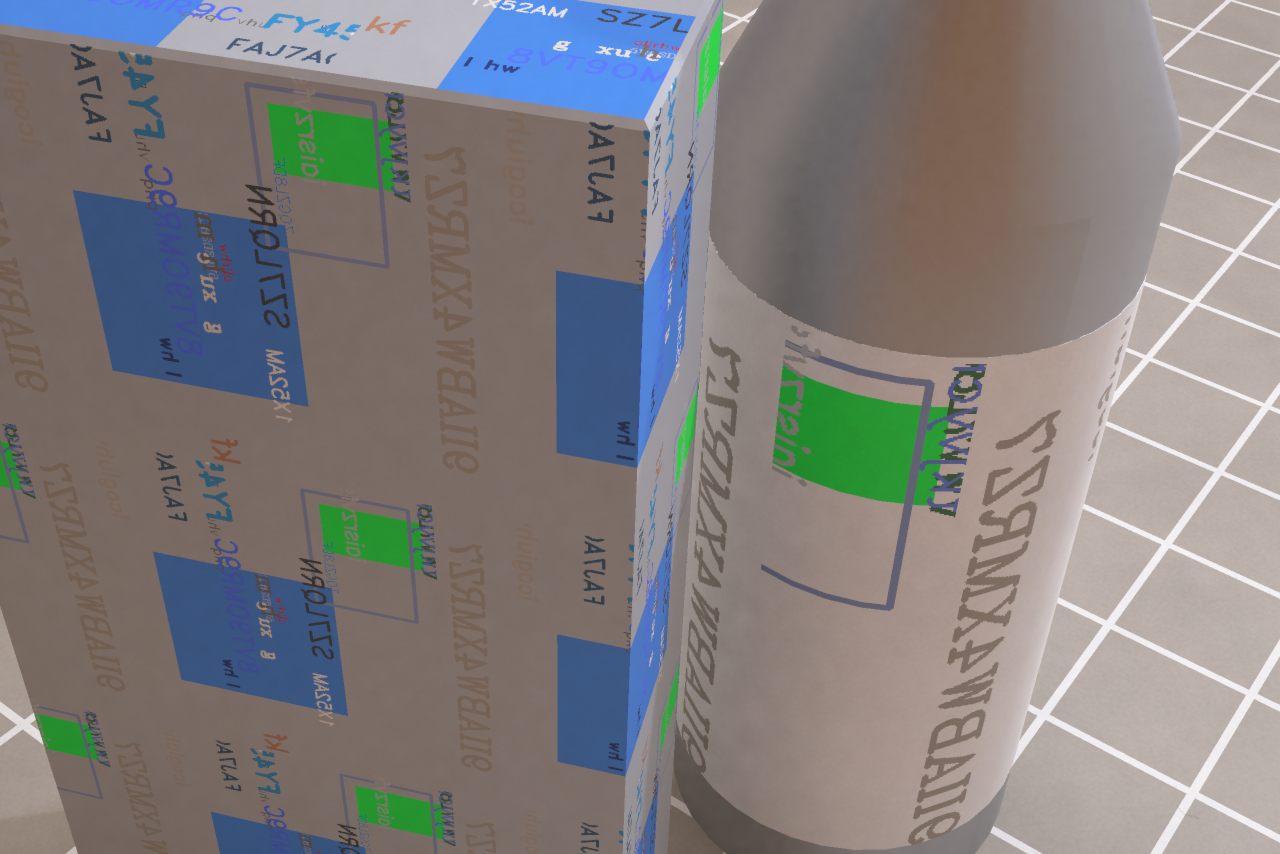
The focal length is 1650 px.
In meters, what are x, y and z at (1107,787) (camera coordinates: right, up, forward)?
(0.091, -0.071, 0.322)

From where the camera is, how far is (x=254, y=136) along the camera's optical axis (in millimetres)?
171

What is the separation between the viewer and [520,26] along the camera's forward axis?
0.570 feet

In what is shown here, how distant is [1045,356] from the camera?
0.224 meters

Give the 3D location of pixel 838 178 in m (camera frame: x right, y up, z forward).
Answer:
(0.025, 0.032, 0.211)

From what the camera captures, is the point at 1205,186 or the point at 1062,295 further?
the point at 1205,186

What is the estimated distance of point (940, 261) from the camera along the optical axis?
0.212 meters

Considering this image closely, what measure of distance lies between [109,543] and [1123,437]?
266 mm

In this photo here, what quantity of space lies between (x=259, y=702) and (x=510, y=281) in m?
0.088

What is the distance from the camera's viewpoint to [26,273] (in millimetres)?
191

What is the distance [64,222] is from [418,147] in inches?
1.81

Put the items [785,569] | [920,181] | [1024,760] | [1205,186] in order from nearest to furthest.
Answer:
[920,181]
[785,569]
[1024,760]
[1205,186]

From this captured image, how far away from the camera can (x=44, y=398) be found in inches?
8.01

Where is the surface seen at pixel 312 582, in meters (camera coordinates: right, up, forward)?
(-0.042, -0.020, 0.213)

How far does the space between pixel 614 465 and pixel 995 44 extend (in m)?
0.071

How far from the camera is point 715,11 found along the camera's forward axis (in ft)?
0.602

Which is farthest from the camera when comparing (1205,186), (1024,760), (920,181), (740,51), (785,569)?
(1205,186)

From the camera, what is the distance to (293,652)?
22.3 centimetres

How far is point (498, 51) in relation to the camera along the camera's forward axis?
0.555ft

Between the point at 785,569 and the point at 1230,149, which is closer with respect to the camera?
the point at 785,569

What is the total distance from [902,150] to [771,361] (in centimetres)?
4.0

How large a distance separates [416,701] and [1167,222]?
0.332 meters
